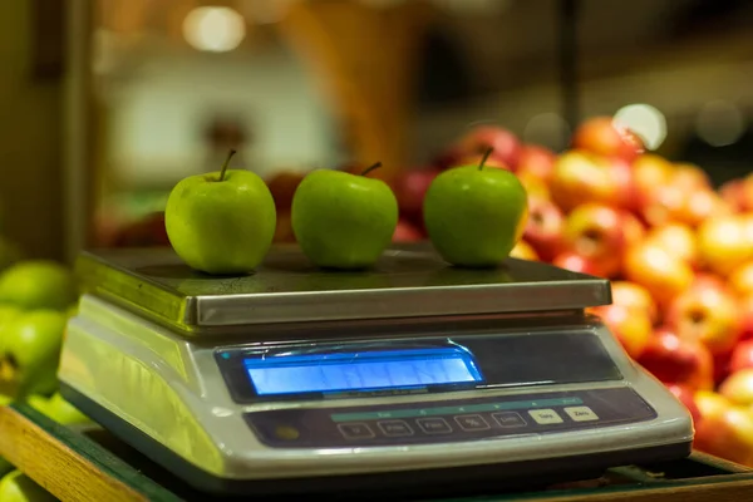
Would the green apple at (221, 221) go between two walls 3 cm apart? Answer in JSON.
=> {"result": false}
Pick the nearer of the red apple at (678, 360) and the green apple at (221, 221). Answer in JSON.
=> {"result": "green apple"}
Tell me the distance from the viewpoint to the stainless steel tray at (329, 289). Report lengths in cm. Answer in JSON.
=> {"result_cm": 108.2}
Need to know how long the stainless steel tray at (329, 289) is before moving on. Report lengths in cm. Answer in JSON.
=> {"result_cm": 34.9}
